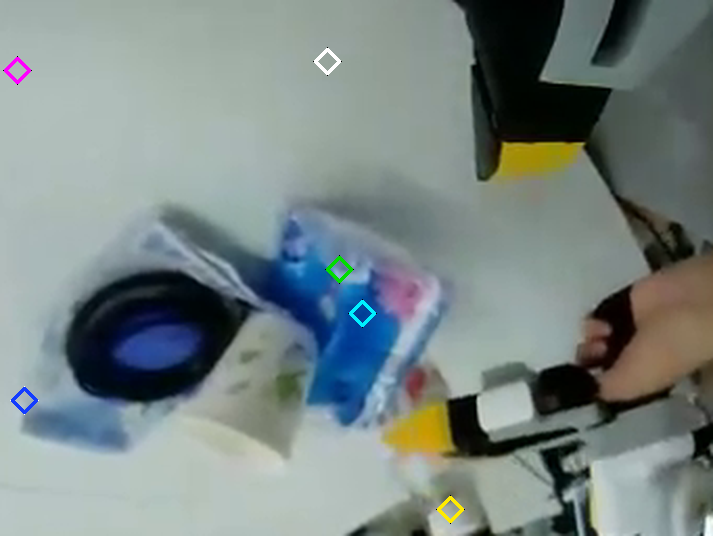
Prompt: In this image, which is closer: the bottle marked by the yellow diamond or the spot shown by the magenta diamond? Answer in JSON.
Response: {"estimate": "spot shown by the magenta diamond"}

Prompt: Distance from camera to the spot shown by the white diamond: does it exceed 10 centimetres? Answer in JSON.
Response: {"estimate": true}

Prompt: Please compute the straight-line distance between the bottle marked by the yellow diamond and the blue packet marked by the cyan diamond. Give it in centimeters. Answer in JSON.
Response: {"estimate_cm": 13.4}

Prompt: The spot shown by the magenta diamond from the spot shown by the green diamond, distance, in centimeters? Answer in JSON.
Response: {"estimate_cm": 18.3}

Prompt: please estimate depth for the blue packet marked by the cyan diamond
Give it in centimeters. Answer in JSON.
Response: {"estimate_cm": 24.8}

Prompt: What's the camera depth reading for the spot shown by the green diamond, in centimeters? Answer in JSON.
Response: {"estimate_cm": 22.6}

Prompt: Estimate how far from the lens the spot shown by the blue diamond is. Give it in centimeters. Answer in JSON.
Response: {"estimate_cm": 26.2}

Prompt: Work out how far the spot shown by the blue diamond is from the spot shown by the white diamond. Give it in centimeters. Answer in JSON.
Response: {"estimate_cm": 32.1}

